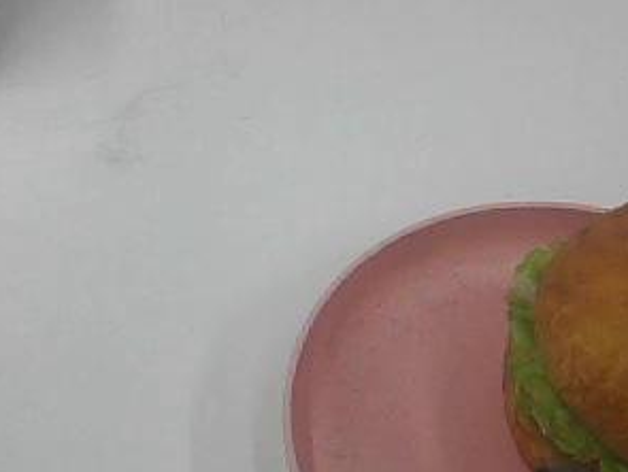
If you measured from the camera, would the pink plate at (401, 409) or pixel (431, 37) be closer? the pink plate at (401, 409)
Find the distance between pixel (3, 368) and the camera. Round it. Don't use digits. forty-one centimetres
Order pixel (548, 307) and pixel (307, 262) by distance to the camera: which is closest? pixel (548, 307)
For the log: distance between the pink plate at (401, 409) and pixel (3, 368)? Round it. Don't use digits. sixteen centimetres
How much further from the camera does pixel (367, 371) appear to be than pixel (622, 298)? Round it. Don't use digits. eight centimetres
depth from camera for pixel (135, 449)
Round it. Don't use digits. thirty-nine centimetres
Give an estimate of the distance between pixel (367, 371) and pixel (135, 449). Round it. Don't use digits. nine centimetres
